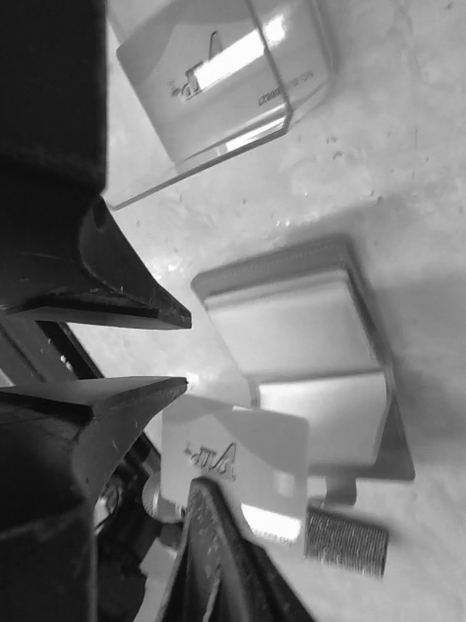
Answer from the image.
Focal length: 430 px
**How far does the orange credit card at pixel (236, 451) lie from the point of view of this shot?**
In camera coordinates, the orange credit card at pixel (236, 451) has a depth of 171 mm.

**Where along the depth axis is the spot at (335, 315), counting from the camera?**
Relative to the camera, the spot at (335, 315) sits at a depth of 233 mm.

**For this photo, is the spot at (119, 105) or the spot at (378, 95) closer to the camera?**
Comparing the spot at (119, 105) with the spot at (378, 95), the nearer to the camera is the spot at (378, 95).

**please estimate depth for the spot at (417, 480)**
The camera sees the spot at (417, 480) at a depth of 297 mm.

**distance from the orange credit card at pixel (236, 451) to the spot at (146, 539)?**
The orange credit card at pixel (236, 451) and the spot at (146, 539) are 378 mm apart.

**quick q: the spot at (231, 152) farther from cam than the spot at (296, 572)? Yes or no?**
No.

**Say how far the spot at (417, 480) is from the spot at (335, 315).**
The actual distance between the spot at (417, 480) and the spot at (335, 315) is close to 157 mm.

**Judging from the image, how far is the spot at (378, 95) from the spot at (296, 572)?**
The 3D distance between the spot at (378, 95) and the spot at (296, 572) comes to 488 mm.

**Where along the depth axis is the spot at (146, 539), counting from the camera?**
From the lens, the spot at (146, 539) is about 470 mm away.

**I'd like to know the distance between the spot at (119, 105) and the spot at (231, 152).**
As the crow flies, the spot at (119, 105) to the spot at (231, 152) is 67 mm.

